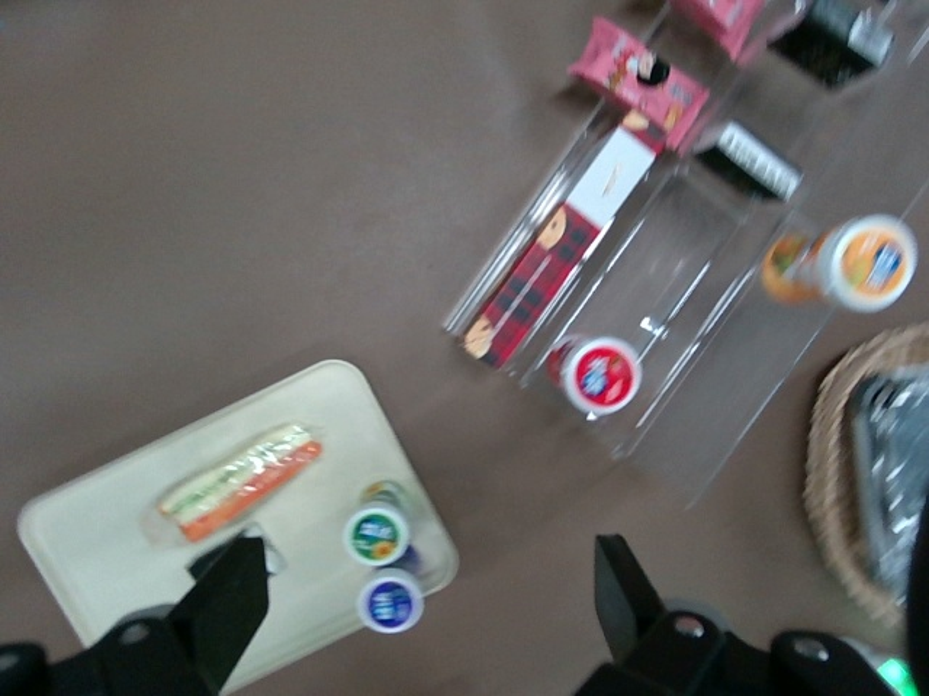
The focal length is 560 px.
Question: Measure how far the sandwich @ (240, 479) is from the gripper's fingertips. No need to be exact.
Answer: The fingertips are 16in from the sandwich @ (240, 479).

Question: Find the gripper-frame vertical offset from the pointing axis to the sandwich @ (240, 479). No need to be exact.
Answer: Move the gripper 4in down.

